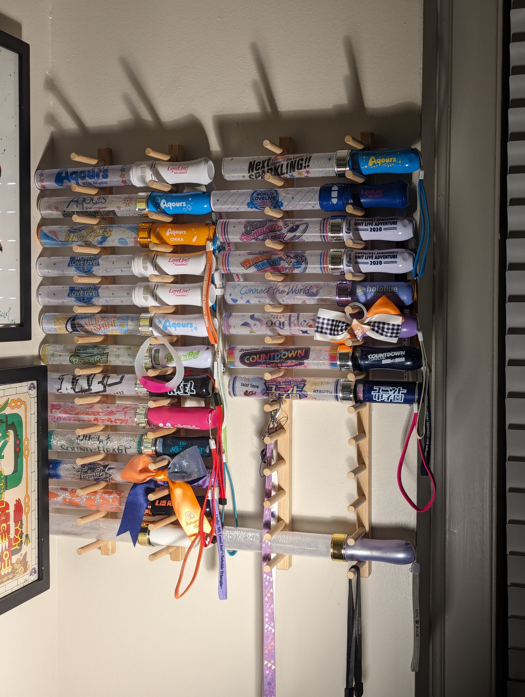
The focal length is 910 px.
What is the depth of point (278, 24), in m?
1.302
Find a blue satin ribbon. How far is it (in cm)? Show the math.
Location: (136, 508)
Edge pixels: (117, 537), (148, 479)
Apparent span = √((148 - 117)² + (537 - 479)²) = 66 px
Physical span ≈ 9.3 cm
Depth = focal length × physical span / apparent span = 910 × 9.3 / 66 = 128.2 cm
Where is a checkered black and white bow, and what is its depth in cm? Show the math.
Location: (358, 327)
Edge pixels: (315, 325), (400, 327)
Apparent span = √((400 - 315)² + (327 - 325)²) = 85 px
Physical span ≈ 11.3 cm
Depth = focal length × physical span / apparent span = 910 × 11.3 / 85 = 121.0 cm
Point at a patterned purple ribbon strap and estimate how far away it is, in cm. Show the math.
Location: (221, 555)
Edge pixels: (215, 498), (224, 599)
Apparent span = √((224 - 215)² + (599 - 498)²) = 101 px
Physical span ≈ 14.6 cm
Depth = focal length × physical span / apparent span = 910 × 14.6 / 101 = 131.5 cm
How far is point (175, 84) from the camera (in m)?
1.357
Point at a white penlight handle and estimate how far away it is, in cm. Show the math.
Location: (173, 172)
Edge pixels: (129, 173), (214, 171)
Apparent span = √((214 - 129)² + (173 - 171)²) = 85 px
Physical span ≈ 11.9 cm
Depth = focal length × physical span / apparent span = 910 × 11.9 / 85 = 127.4 cm
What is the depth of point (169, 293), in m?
1.299
